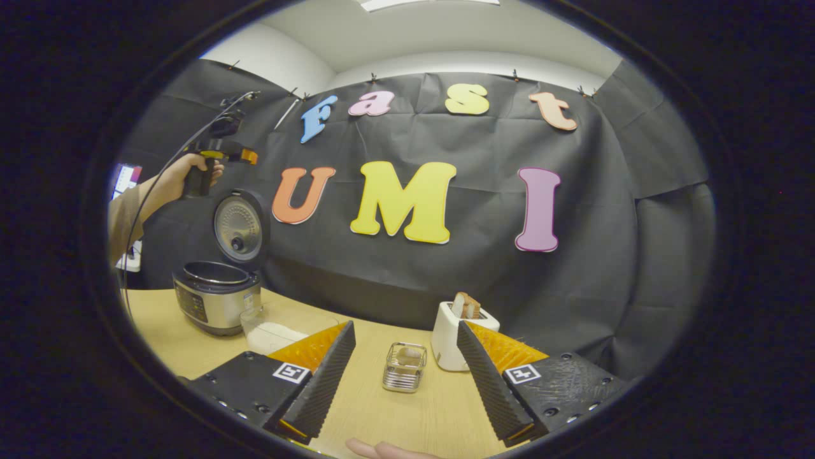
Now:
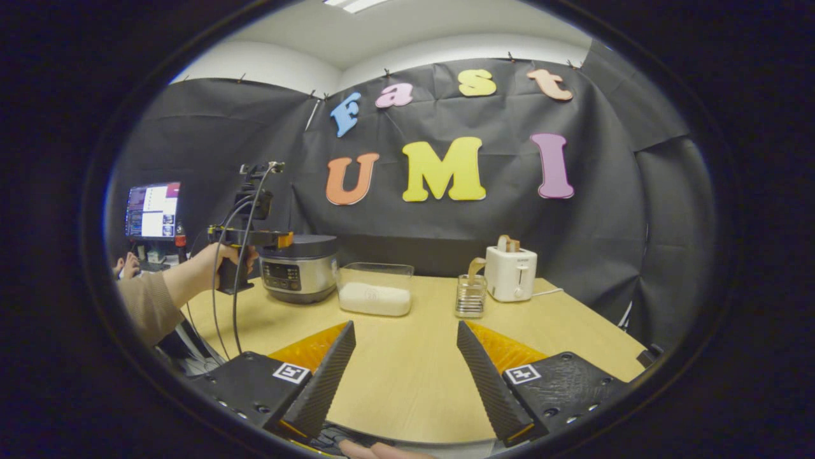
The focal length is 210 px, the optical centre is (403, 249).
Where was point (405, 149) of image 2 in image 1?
[364, 168]
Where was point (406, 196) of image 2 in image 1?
[354, 226]
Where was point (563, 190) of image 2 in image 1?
[544, 243]
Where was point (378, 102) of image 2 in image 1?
[352, 109]
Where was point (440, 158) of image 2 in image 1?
[403, 185]
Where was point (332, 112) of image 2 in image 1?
[304, 114]
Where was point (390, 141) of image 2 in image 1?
[351, 156]
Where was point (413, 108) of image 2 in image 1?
[387, 120]
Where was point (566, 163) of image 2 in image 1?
[556, 208]
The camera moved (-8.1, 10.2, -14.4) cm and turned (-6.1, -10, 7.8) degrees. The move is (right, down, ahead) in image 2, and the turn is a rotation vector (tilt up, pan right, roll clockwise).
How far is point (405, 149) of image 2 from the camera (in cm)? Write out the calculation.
Match in image 1: (364, 168)
Lens distortion: too large to triangulate
Estimated depth ≈ 87.6 cm
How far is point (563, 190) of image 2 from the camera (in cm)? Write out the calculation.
Match in image 1: (544, 243)
Lens distortion: too large to triangulate
Estimated depth ≈ 60.1 cm
